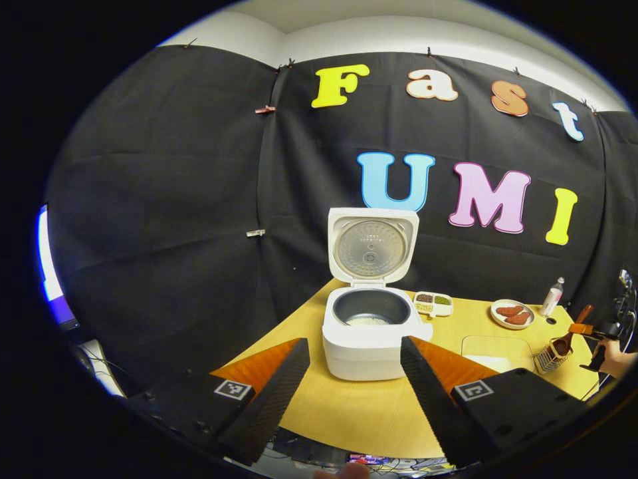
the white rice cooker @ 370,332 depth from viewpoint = 376 millimeters
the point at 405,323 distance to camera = 438 millimeters
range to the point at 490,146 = 579 millimeters
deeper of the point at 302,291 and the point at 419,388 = the point at 302,291
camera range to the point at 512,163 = 543 millimeters
